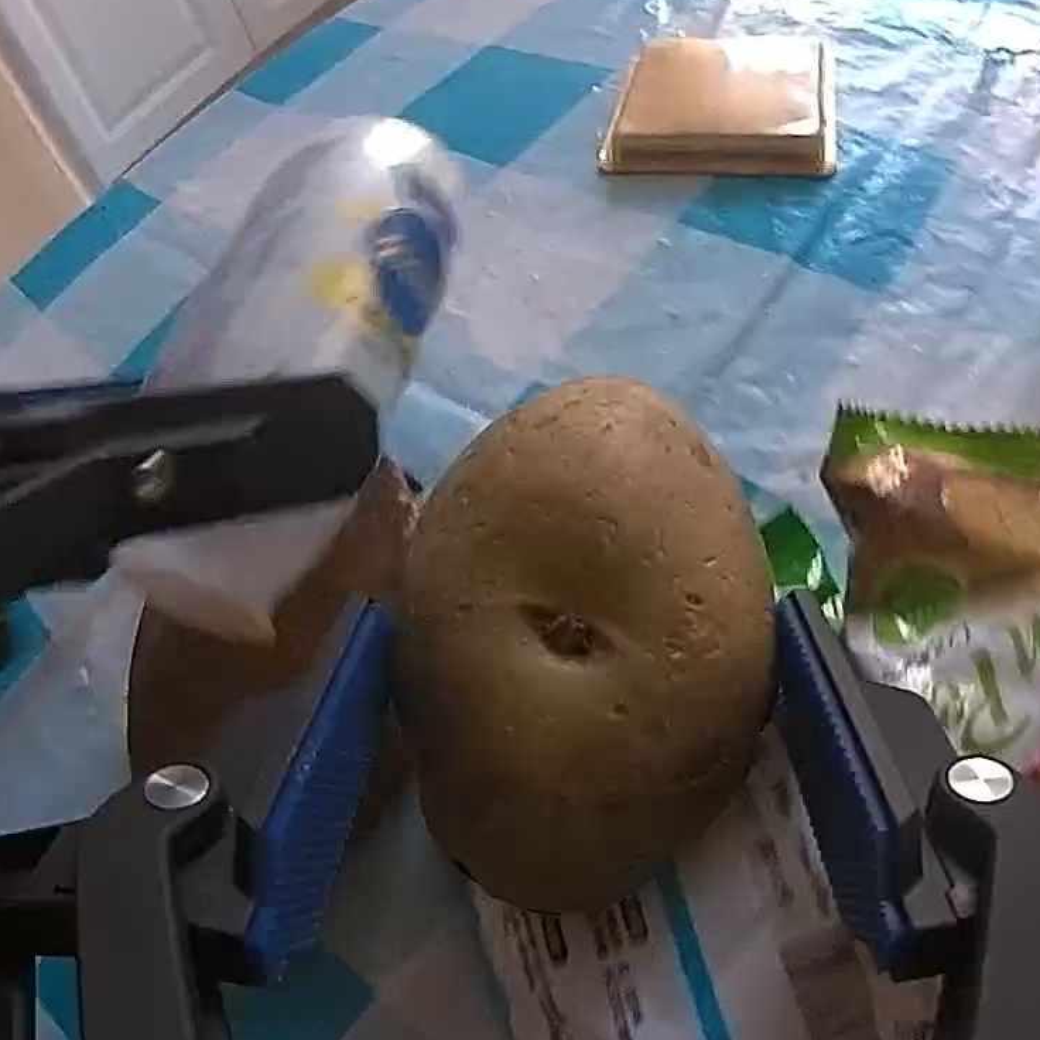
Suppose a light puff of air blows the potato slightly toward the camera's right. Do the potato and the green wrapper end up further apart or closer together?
Closer together
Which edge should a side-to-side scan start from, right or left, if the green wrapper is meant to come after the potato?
Left
